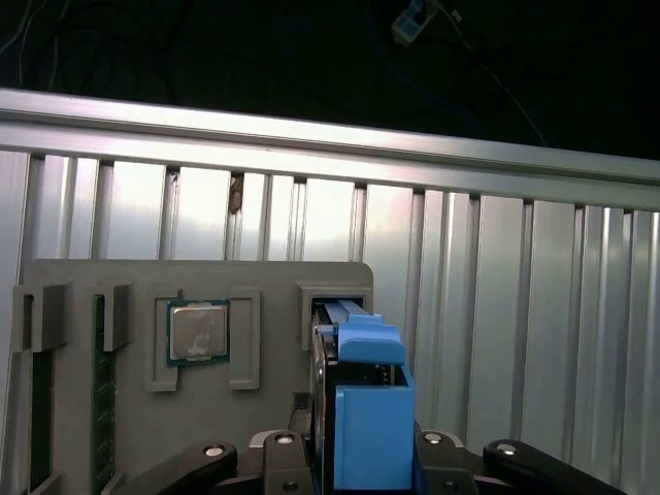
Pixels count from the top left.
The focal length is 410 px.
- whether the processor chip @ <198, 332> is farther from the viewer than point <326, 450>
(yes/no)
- yes
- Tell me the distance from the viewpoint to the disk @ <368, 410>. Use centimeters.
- approx. 10.7 cm
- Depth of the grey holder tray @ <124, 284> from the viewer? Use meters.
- approx. 0.237 m
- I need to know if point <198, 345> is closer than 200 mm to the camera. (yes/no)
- no
